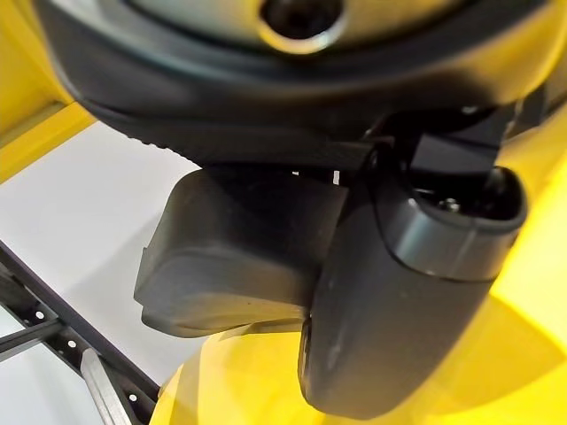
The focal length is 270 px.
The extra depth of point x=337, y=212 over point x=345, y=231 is 2.4 centimeters.
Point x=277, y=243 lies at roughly 7.9 centimeters from the camera.
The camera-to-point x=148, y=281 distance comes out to 8.3 centimeters.
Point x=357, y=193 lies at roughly 6.4 centimeters from the camera.
